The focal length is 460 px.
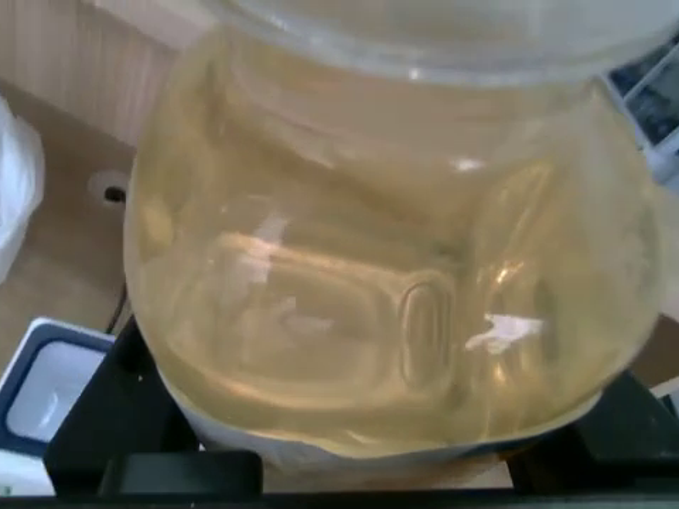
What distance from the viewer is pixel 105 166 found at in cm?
53.1

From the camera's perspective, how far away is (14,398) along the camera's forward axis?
0.29 meters

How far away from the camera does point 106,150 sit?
52.7cm

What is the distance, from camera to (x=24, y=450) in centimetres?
27.6

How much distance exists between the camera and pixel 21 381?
30.4cm
